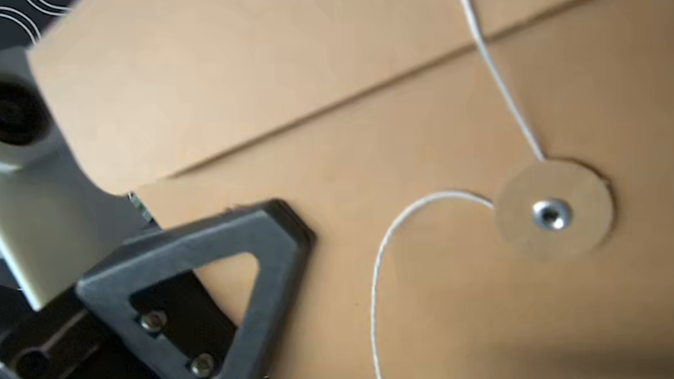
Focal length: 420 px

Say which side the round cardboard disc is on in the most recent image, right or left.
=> right
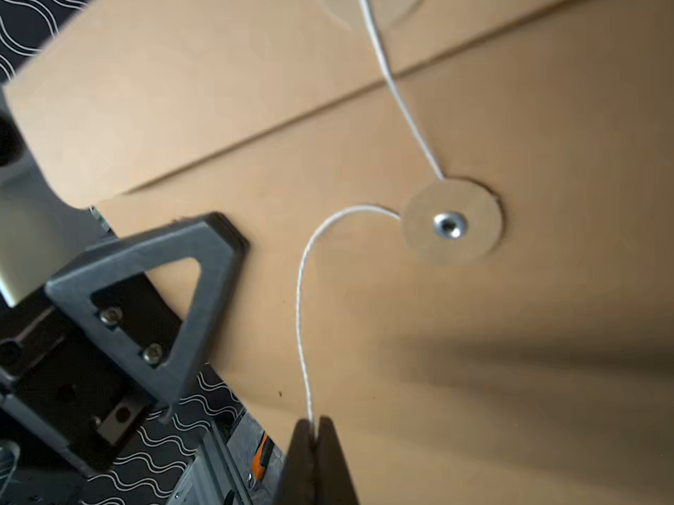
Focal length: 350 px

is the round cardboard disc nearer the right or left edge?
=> right
